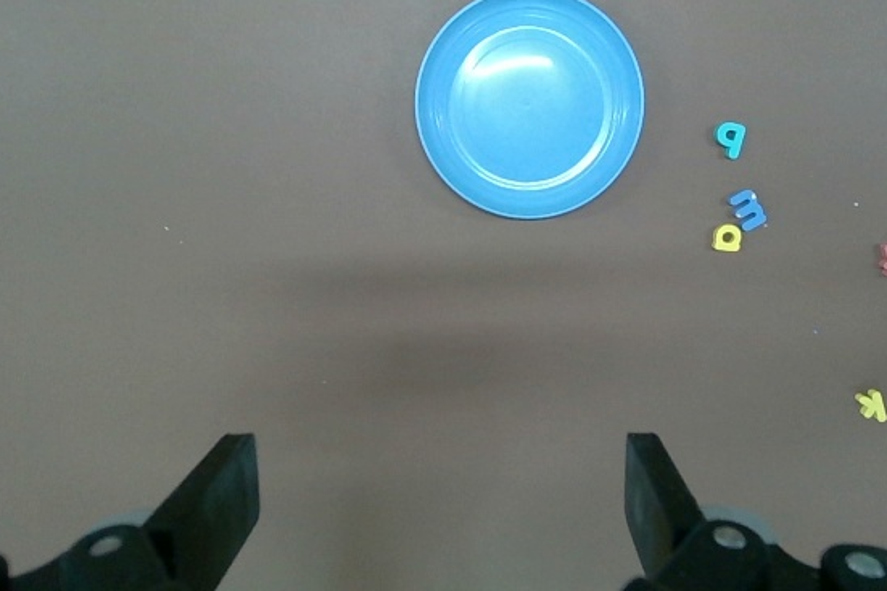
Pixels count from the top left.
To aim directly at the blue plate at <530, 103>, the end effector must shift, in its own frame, up.
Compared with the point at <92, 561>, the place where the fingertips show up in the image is higher.
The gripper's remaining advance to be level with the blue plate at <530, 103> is 40 cm.
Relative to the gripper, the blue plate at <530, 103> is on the right.
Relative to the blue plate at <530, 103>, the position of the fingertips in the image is lower.
